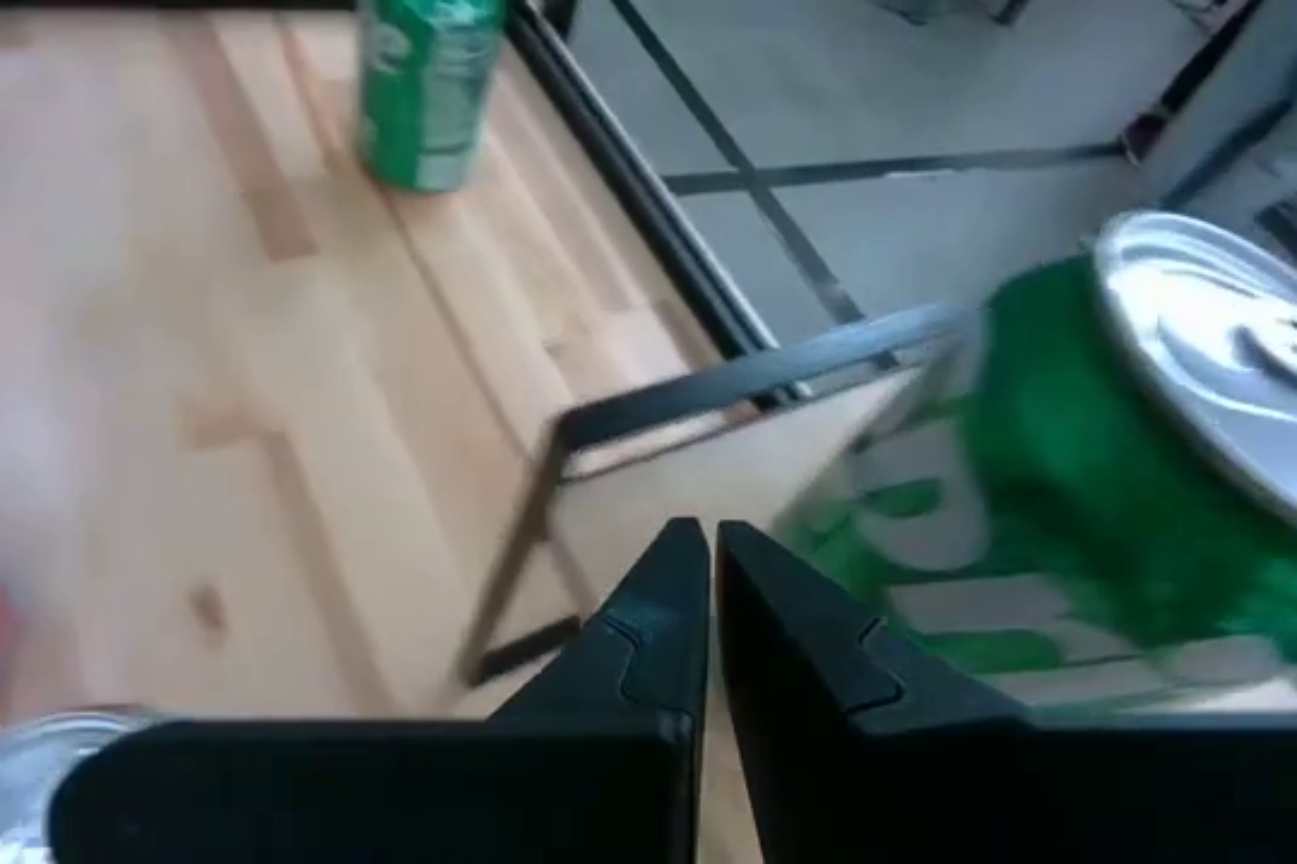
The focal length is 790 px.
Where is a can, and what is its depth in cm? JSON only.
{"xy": [429, 39], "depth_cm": 36.3}
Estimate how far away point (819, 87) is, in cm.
241.2
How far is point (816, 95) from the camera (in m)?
2.387
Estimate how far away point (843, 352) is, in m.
0.213
